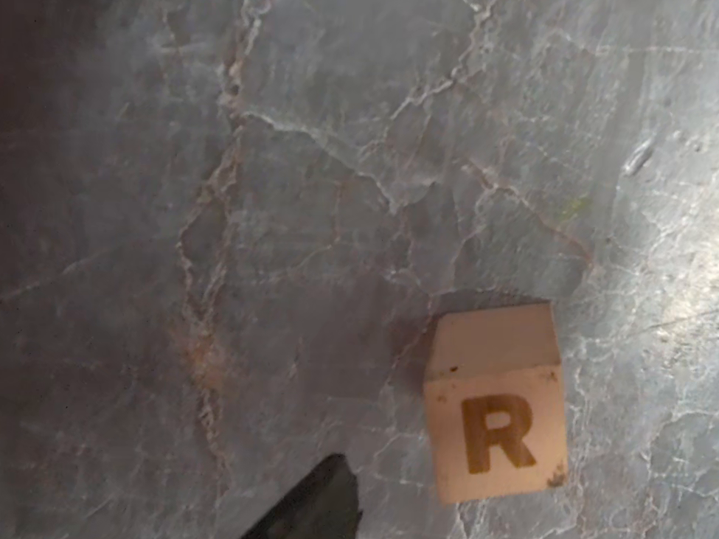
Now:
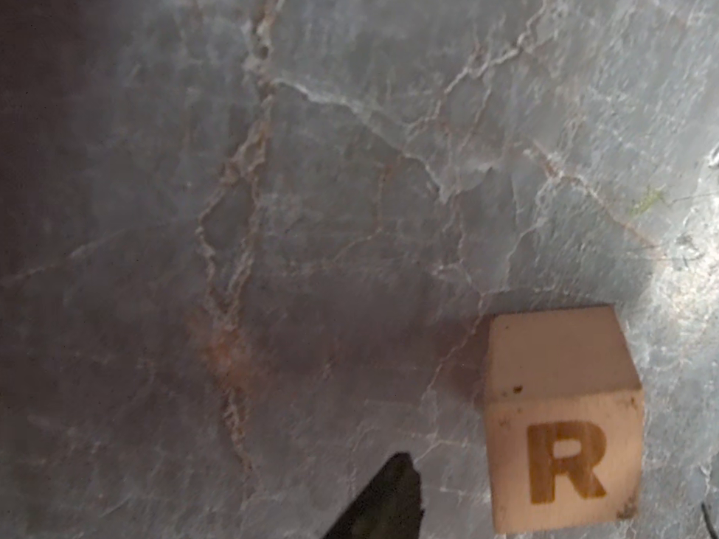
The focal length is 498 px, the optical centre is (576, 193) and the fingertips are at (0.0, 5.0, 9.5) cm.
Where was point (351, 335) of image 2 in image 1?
[314, 336]
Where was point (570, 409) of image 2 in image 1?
[498, 383]
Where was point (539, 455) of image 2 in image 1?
[473, 427]
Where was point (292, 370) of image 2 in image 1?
[261, 371]
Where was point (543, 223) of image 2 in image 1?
[482, 229]
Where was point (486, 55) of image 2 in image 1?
[425, 86]
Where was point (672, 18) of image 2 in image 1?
[582, 50]
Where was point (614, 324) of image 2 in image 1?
[547, 316]
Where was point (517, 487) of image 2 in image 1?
[455, 457]
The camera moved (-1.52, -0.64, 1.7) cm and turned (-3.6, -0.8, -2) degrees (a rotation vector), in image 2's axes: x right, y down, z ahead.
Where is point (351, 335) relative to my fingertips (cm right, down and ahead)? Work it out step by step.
Same point in image 1: (314, 336)
Lens distortion: small
With the camera's turn undone = (314, 336) rotated by (3.6, 0.8, 2) degrees = (323, 293)
Disparity in y = 293 − 335 = -42 px
Pixels from centre = 293 − 193 = 100 px
Depth = (focal length × move down − pixels from centre × move ahead) ÷ disparity = (498 × (-0.64) − 100 × 1.7) ÷ (-42) = (-318.72 − 170) ÷ (-42) = -488.72 ÷ (-42) = 11.6 cm
Right of the camera ≈ -5.3 cm
Down from the camera ≈ 3.1 cm
Offset = (right, down, depth) − fingertips = (-5.3, 3.1, 11.6) − (0.0, 5.0, 9.5) = (-5.3, -1.9, 2.1) cm
Is that point where the fingertips would close? no
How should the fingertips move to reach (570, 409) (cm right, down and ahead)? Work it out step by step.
Same point in image 1: (498, 383)
Lens distortion: small
With the camera's turn undone = (498, 383) rotated by (3.6, 0.8, 2) degrees = (501, 345)
Disparity in x = 501 − 570 = -69 px
Pixels from centre = 501 − 576 = -75 px
Depth = (focal length × move right − pixels from centre × move ahead) ÷ disparity = (498 × (-1.52) − (-75) × 1.7) ÷ (-69) = (-756.96 − (-127.5)) ÷ (-69) = -629.46 ÷ (-69) = 9.1 cm
Right of the camera ≈ -0.1 cm
Down from the camera ≈ 3.7 cm
Offset = (right, down, depth) − fingertips = (-0.1, 3.7, 9.1) − (0.0, 5.0, 9.5) = (-0.1, -1.3, -0.4) cm
Is that point where the fingertips would close? maybe
